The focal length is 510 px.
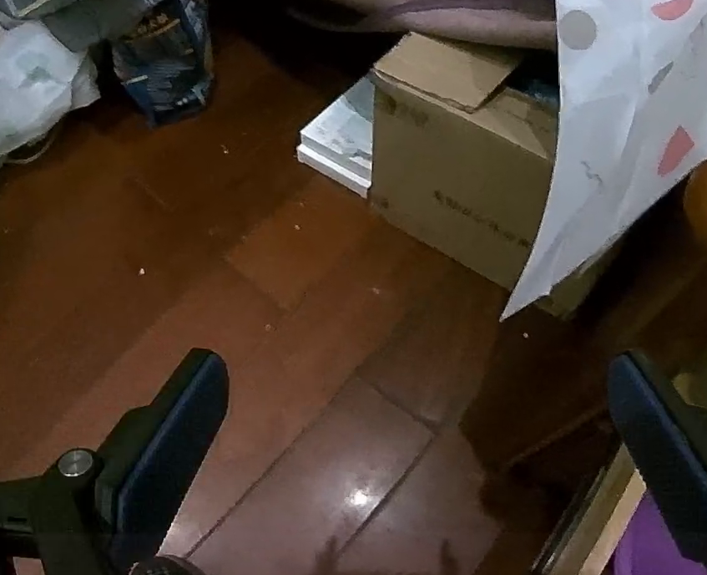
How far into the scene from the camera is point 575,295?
21.85 inches

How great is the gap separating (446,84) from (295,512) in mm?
463

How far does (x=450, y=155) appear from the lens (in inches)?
19.40

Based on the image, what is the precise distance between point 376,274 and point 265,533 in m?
0.336

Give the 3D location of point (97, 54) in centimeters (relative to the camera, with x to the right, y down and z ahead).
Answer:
(-43.5, -35.8, 70.7)

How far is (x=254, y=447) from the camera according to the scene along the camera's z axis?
54.0cm

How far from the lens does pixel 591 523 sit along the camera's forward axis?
21.7 centimetres

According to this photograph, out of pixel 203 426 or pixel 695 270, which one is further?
pixel 695 270

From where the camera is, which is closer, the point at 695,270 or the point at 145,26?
the point at 695,270

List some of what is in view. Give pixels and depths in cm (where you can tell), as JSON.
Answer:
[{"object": "dotted white cloth", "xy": [672, 79]}, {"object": "brown carton", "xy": [463, 155], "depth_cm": 48.0}, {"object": "open drawer", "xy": [555, 564], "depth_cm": 22.1}]

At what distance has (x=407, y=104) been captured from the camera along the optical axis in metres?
0.478

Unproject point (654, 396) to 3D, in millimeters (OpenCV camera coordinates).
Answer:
(58, 23, 87)

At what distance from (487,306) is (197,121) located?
529 millimetres

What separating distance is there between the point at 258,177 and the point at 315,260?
16.4cm

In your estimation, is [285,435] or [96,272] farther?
[96,272]

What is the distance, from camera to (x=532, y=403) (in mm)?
555

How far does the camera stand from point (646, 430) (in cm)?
8.8

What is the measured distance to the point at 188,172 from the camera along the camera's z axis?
72.2 centimetres
